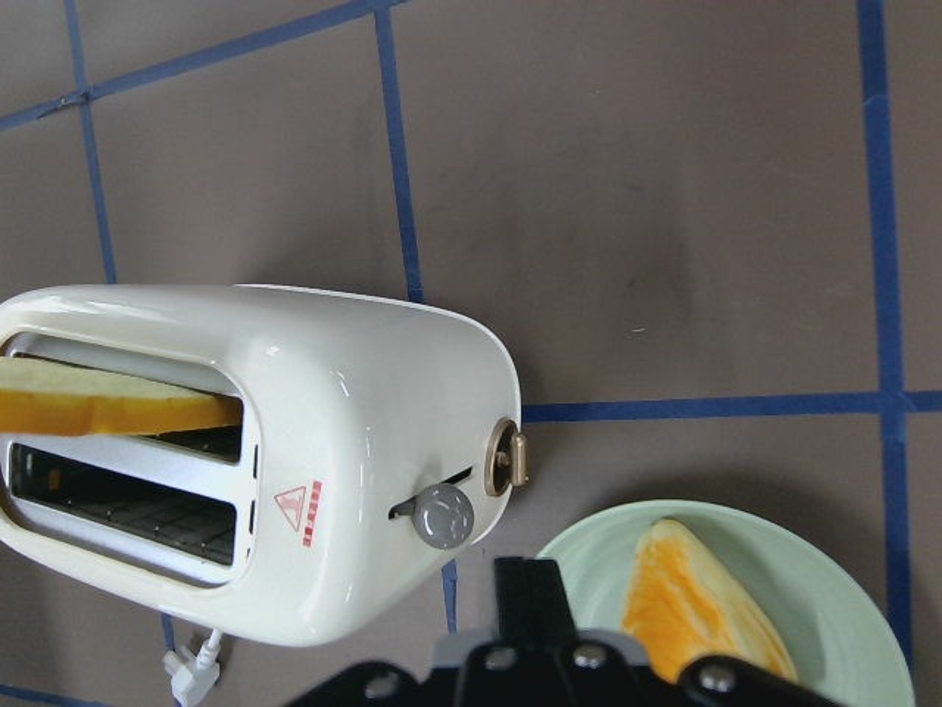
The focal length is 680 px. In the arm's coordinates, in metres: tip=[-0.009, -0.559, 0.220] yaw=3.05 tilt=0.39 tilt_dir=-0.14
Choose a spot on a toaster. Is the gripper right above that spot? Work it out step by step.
Toaster: pixel (280, 526)
Where the gripper would land: (652, 434)
Error right in the image: about -0.110 m
Error up in the image: about -0.008 m
Image right, in the arm's axes = (cos(yaw), sin(yaw)) = (cos(3.05), sin(3.05)) = (-0.996, 0.091)
Image up, in the arm's axes = (-sin(yaw), cos(yaw)) = (-0.091, -0.996)
Move = error right * image right + error up * image up = -0.110 * (-0.996, 0.091) + (-0.008) * (-0.091, -0.996) = (0.110, -0.002) m
Target = tip + move = (-0.009, -0.559) + (0.110, -0.002) = (0.101, -0.561) m
Distance to move = sqrt(0.110^2 + (-0.002)^2) = 0.110 m
Lined up (within 0.02 m)? 0.110 >= 0.02, so no
